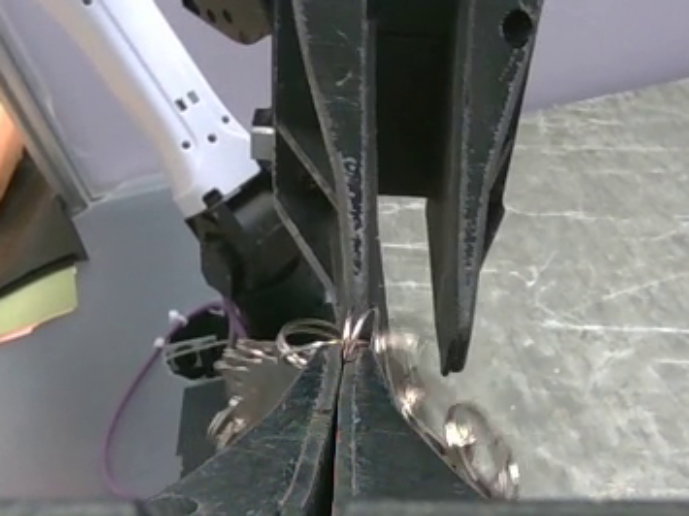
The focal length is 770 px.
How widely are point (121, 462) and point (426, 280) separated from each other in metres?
0.281

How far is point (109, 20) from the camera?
496 mm

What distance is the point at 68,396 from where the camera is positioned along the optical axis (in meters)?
0.635

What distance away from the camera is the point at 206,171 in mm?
521

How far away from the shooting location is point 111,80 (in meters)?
0.514

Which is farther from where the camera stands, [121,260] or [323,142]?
[121,260]

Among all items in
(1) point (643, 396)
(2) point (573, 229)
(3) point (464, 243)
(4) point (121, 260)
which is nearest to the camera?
(3) point (464, 243)

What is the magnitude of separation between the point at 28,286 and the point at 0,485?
0.242m

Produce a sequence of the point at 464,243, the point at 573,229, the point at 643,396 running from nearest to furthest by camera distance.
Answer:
the point at 464,243, the point at 643,396, the point at 573,229

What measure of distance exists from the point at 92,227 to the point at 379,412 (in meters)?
0.773

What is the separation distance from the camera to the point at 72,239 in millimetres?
796

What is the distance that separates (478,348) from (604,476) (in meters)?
0.140

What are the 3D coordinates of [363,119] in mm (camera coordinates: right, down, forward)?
(5, -32, 176)

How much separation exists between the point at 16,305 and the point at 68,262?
6.7 cm

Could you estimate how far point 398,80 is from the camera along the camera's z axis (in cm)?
21.3

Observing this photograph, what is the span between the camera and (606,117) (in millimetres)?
767

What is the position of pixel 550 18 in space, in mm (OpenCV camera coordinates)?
(212, -247, 782)

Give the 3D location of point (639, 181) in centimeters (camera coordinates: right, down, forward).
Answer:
(26.6, -6.9, 67.8)

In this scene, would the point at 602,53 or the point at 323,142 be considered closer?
the point at 323,142

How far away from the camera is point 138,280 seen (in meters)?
0.736

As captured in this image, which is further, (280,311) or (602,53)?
(602,53)

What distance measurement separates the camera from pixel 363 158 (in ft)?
0.571

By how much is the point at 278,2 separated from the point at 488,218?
7.5cm
